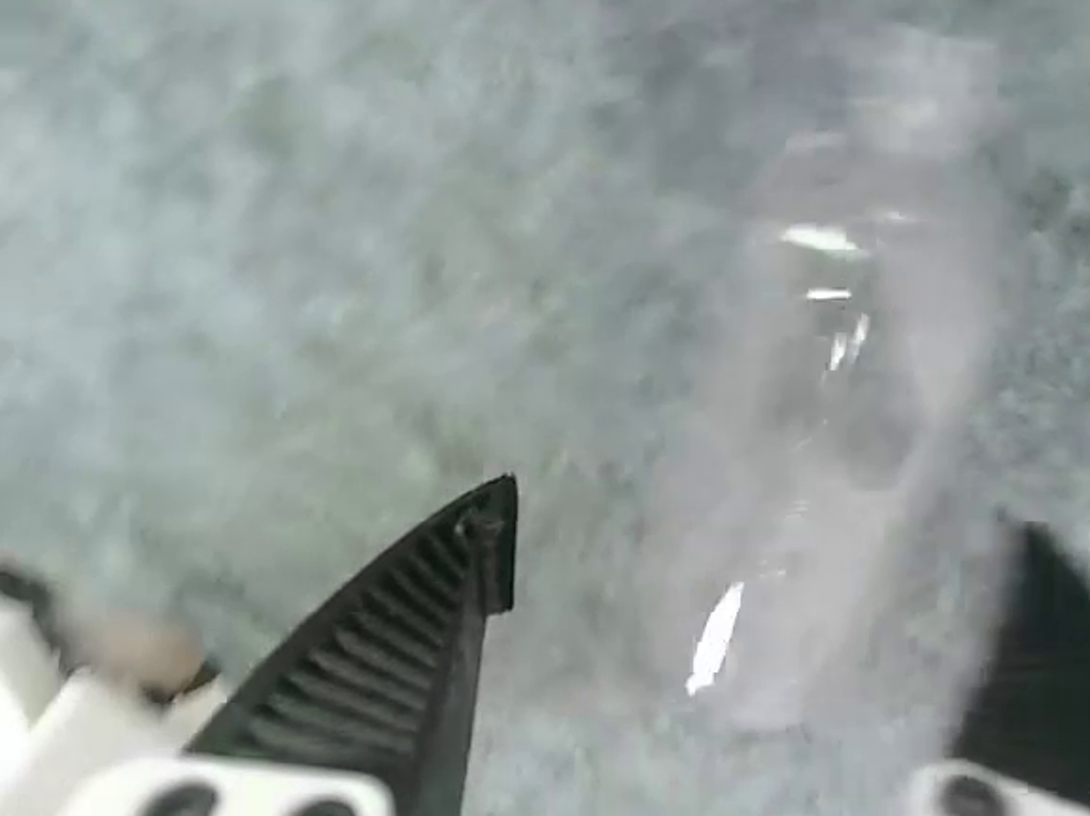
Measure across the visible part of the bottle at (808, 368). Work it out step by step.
True size ≈ 4.9 cm
Edge pixels: (718, 336), (962, 423)
Size in the image = √((962 − 718)² + (423 − 336)²) = 259 px
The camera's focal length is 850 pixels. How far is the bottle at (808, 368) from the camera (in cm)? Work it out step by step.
Depth = focal length × true size / size in the image = 850 × 4.9 / 259 = 16.1 cm
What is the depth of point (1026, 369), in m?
0.155
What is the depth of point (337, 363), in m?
0.164
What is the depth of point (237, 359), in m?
0.166
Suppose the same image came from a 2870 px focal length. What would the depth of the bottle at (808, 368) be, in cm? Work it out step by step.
Depth = focal length × true size / size in the image = 2870 × 4.9 / 259 = 54.3 cm
